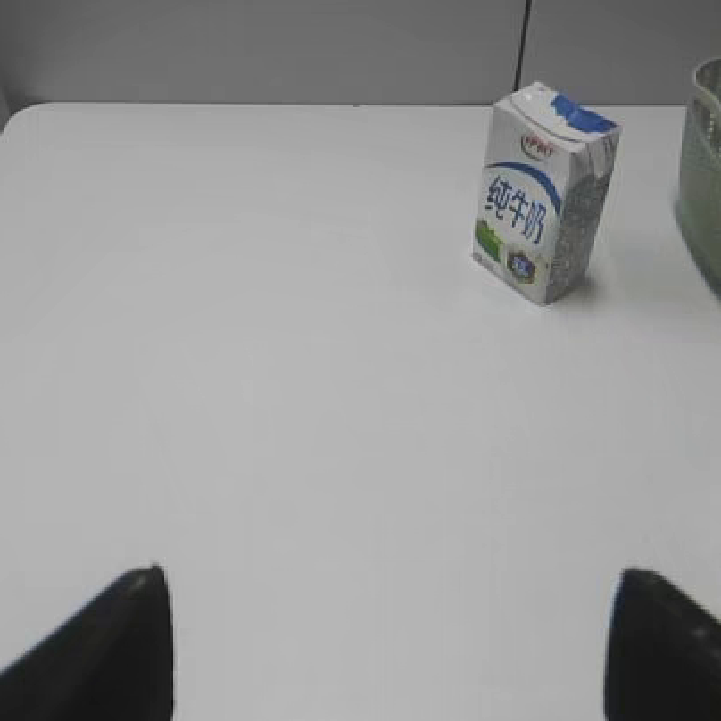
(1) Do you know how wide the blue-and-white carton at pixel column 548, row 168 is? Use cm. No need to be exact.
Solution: roughly 7 centimetres
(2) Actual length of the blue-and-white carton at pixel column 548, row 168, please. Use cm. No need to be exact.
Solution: That's around 11 centimetres.
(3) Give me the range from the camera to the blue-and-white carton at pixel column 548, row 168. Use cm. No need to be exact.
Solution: Maybe 47 centimetres.
